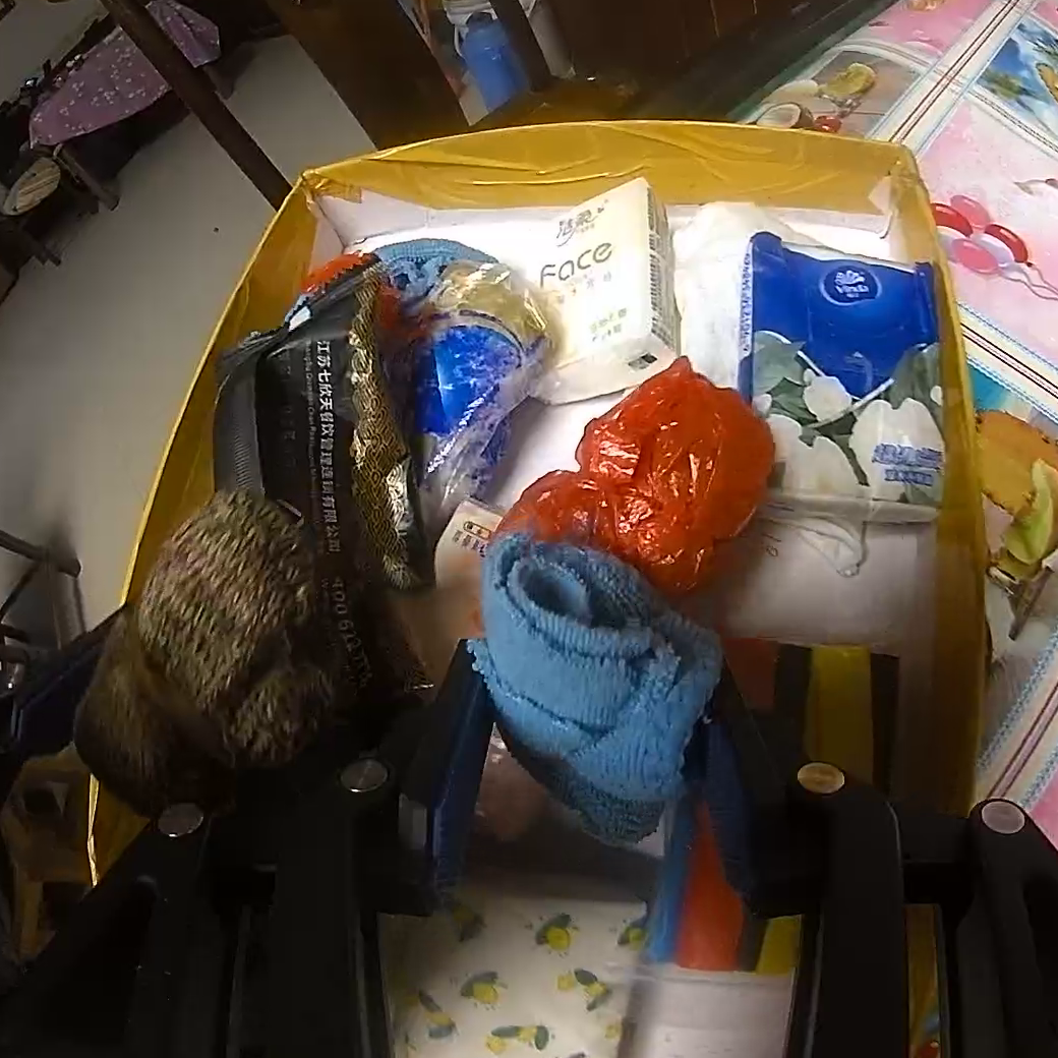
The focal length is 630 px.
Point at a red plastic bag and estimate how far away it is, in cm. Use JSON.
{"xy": [666, 484], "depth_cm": 12.2}
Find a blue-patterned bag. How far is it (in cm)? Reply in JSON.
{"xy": [463, 383], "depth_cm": 16.7}
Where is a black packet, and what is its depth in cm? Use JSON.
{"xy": [331, 444], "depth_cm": 15.1}
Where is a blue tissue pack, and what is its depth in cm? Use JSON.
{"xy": [849, 362], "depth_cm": 14.4}
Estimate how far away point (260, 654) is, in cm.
9.3
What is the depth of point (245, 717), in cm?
9.0
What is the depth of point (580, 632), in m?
0.099
